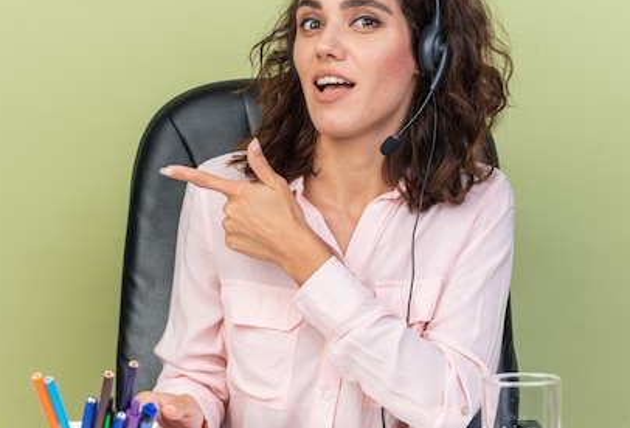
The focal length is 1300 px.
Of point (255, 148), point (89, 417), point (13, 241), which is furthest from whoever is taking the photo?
point (13, 241)

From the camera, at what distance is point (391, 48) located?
1.75 meters

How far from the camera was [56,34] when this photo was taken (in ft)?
7.26

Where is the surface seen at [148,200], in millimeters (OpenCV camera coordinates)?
(-248, -20, 1936)

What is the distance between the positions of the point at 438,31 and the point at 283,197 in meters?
0.33

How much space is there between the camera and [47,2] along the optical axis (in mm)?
2206

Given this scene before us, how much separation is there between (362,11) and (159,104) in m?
0.60

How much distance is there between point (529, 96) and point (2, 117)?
92 cm

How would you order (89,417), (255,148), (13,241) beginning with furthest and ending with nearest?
(13,241) > (255,148) > (89,417)

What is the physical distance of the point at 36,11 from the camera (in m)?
2.21

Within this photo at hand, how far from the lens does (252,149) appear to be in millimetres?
1665

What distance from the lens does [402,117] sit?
6.05ft

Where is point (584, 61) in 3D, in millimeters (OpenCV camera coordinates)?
(475, -269, 2291)

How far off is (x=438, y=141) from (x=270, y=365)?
42 cm

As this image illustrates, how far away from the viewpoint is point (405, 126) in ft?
5.93

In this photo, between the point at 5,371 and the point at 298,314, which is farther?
the point at 5,371

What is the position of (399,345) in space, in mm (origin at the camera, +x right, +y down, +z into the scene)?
(101, 157, 1555)

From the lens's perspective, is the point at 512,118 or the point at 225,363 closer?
the point at 225,363

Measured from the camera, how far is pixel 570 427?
2.36 meters

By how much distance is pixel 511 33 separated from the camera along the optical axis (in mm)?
2282

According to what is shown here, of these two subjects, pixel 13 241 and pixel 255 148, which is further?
pixel 13 241

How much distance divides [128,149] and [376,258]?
657 millimetres

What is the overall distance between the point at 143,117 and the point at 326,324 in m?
0.79
